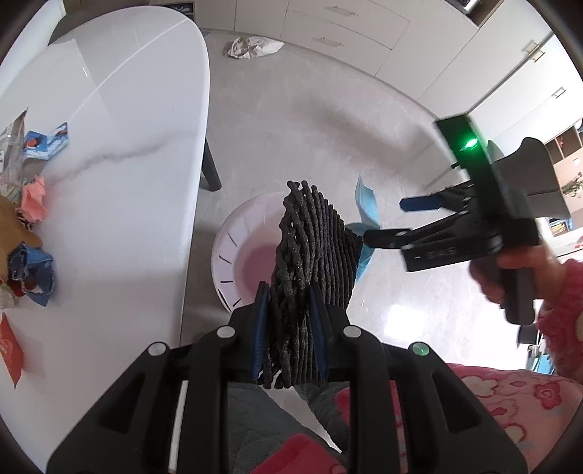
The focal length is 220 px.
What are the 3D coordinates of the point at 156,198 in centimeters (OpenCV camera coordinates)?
(-8.4, -2.5, 12.4)

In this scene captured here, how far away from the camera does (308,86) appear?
3.804ft

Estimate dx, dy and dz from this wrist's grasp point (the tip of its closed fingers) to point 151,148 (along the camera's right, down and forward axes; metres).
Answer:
(-0.098, -0.099, 0.000)

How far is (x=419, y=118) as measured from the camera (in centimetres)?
131.8

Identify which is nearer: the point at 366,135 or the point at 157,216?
the point at 157,216

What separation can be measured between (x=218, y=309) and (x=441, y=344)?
117.8cm

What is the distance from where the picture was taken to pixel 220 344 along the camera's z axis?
68 mm

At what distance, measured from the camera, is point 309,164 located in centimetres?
101.5

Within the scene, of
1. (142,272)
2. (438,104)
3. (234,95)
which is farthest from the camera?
(438,104)

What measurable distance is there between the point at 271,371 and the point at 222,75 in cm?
148.8

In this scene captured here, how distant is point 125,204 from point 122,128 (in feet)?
0.238

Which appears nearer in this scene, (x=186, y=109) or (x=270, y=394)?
(x=186, y=109)

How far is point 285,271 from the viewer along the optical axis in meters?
0.108

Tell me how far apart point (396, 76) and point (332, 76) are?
50.6 centimetres

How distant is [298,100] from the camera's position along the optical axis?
1110mm

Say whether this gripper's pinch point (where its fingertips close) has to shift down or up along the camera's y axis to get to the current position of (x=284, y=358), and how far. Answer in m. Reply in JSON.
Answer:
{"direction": "down", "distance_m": 0.022}

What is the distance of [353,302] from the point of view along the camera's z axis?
2.956ft

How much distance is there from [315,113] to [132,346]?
1.275 meters

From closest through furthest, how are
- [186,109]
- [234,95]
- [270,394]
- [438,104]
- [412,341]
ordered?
[186,109] < [270,394] < [412,341] < [234,95] < [438,104]

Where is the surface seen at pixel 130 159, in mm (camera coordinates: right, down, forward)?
(-113, -56, 126)

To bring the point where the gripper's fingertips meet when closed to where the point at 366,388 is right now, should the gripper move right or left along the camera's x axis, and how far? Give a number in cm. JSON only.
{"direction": "right", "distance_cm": 2.2}

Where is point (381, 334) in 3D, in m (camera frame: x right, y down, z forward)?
(0.423, 0.441, 0.891)

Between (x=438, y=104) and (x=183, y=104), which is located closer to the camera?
(x=183, y=104)

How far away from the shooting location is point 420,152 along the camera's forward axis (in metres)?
1.214

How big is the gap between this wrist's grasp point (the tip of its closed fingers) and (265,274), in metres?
0.381

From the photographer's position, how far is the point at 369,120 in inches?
46.51

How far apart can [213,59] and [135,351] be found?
166.6 centimetres
